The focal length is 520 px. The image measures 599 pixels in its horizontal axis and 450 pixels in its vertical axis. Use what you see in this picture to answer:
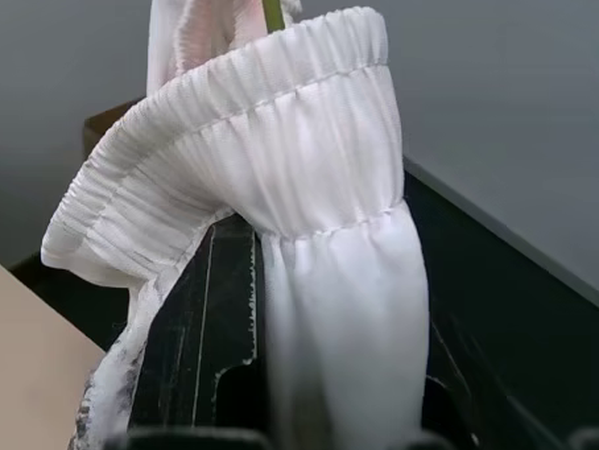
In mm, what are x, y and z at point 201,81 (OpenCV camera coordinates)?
(-13, -19, 67)

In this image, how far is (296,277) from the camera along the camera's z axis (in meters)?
0.068

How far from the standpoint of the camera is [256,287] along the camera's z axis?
2.58 inches

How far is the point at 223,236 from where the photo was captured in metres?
0.074

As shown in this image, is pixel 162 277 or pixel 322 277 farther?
pixel 162 277

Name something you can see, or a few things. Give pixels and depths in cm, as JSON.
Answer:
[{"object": "cloth", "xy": [326, 192], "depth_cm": 6.7}]

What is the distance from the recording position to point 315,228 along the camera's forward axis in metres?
0.068

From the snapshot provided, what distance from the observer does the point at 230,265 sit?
2.70 inches

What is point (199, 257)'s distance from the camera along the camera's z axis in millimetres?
71

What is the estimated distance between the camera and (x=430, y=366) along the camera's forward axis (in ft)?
0.210

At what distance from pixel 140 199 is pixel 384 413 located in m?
0.059

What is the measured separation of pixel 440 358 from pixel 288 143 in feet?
0.104

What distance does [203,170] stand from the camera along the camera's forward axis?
76mm

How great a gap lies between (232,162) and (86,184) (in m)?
0.044

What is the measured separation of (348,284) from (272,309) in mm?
11

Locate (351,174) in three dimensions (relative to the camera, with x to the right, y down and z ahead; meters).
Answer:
(0.006, -0.006, 0.067)

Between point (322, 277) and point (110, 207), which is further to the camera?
point (110, 207)
